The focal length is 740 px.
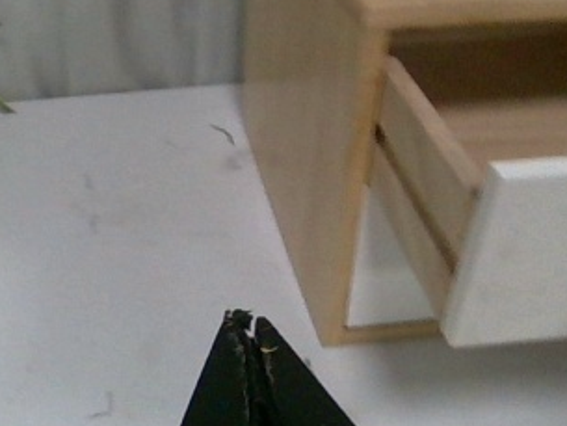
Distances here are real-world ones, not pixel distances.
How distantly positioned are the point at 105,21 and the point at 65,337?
28.9 centimetres

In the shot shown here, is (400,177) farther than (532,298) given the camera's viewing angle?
Yes

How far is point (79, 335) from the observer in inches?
16.86

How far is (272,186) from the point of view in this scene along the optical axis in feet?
1.741

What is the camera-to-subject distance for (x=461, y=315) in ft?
0.917

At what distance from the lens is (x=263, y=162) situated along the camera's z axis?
1.814 ft

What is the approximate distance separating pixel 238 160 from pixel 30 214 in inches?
6.63

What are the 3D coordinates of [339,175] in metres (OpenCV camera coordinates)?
(0.026, -0.019, 0.374)

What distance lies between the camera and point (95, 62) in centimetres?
62.0

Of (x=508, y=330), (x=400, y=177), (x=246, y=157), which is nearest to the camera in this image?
(x=508, y=330)

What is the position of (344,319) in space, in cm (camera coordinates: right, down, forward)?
(3.3, 5.8, 42.8)

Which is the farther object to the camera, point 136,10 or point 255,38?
point 136,10

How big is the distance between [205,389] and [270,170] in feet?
1.484

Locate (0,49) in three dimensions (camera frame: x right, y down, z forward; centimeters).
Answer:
(-23.5, -13.6, 58.6)

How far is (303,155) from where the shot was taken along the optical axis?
1.423ft

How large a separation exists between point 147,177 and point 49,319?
0.516 feet

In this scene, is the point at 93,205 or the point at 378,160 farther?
the point at 93,205

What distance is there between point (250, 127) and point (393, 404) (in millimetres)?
258

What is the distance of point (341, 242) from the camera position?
39.2 centimetres

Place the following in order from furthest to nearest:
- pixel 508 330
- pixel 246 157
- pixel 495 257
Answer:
pixel 246 157, pixel 508 330, pixel 495 257

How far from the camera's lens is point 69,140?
59.1 cm

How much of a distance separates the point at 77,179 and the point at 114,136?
67mm

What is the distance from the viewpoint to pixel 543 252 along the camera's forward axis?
266mm
